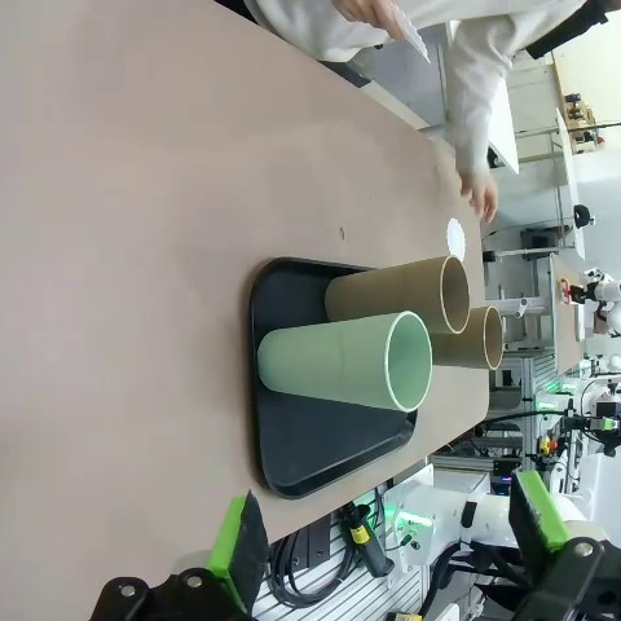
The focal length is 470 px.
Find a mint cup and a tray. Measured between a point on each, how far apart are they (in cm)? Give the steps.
Mint cup: at (343, 359), depth ≈ 39.4 cm
Tray: at (296, 439), depth ≈ 50.4 cm
Offset in the image plane ≈ 11.7 cm
Depth offset = 50.4 − 39.4 = 11.0 cm
Straight-line distance = √(offset in the image plane² + depth offset²) = √(11.7² + 11.0²) = 16.1 cm
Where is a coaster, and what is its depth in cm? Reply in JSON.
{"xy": [454, 237], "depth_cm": 95.0}
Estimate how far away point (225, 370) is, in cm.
42.9
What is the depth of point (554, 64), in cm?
403.1
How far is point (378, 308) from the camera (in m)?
0.516
